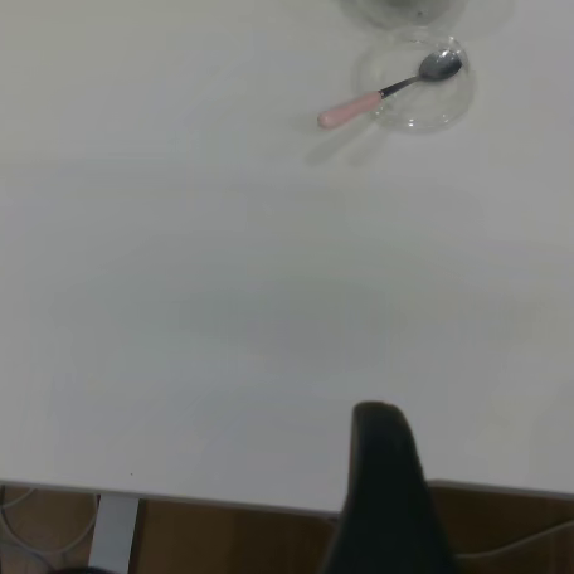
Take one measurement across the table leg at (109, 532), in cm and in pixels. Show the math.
True span ≈ 7.2 cm
Edge pixels: (95, 530), (132, 536)
Span in the image = √((132 − 95)² + (536 − 530)²) = 37 px
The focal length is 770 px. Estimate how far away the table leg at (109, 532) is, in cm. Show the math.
Distance = focal length × true span / span in the image = 770 × 7.2 / 37 = 149.8 cm
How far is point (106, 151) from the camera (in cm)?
56.2
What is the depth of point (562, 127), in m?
0.566
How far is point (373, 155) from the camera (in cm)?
55.8
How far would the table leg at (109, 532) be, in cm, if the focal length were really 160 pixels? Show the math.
Distance = focal length × true span / span in the image = 160 × 7.2 / 37 = 31.1 cm
